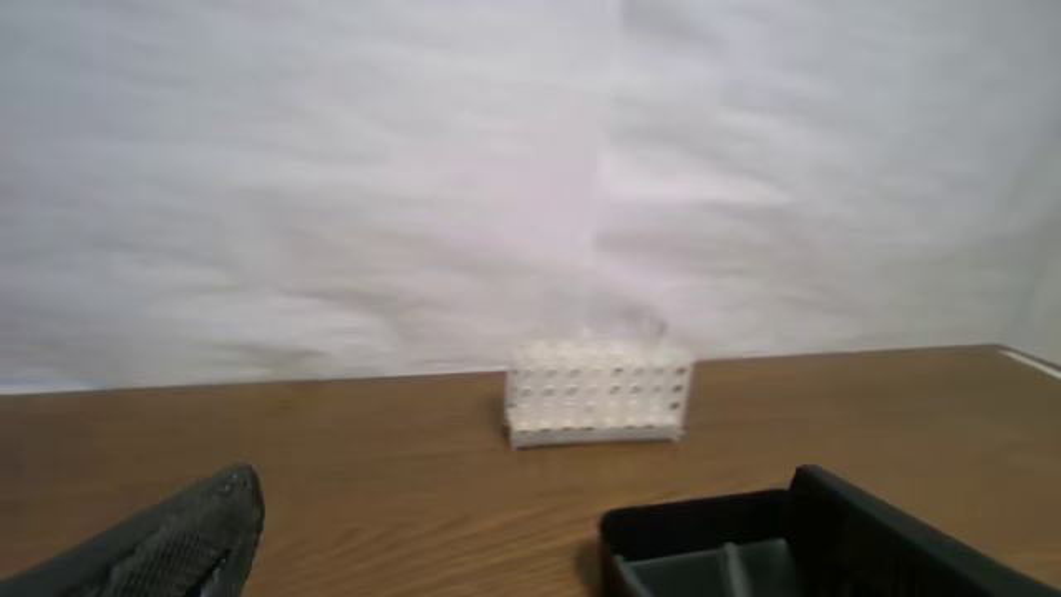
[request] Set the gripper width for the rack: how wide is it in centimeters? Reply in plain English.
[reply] The breadth of the rack is about 10.2 cm.
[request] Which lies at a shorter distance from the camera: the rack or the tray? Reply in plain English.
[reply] Comparing the rack and the tray, the smaller distance from the camera belongs to the tray.
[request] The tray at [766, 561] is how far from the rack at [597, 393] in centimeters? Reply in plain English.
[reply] The vector from the rack to the tray has a length of 19.7 cm.
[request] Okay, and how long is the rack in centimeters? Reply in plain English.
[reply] The longest visible dimension of the rack is 19.1 cm.
